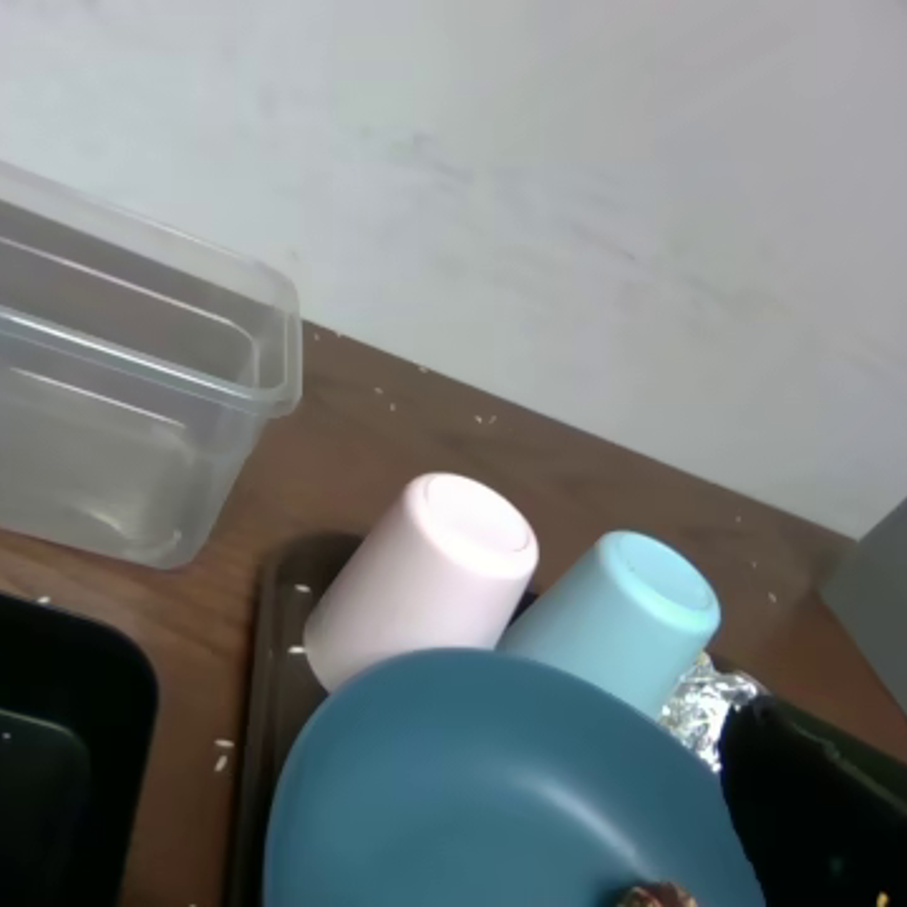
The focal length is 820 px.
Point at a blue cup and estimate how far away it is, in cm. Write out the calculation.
Pixel: (621, 626)
Opposite edges: (560, 580), (685, 666)
Apparent size = √((685 − 560)² + (666 − 580)²) = 152 px
Real size ≈ 5.7 cm
Depth = focal length × real size ÷ apparent size = 820 × 5.7 ÷ 152 = 30.8 cm
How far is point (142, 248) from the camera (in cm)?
38.3
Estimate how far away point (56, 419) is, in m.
0.294
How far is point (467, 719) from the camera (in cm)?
30.1
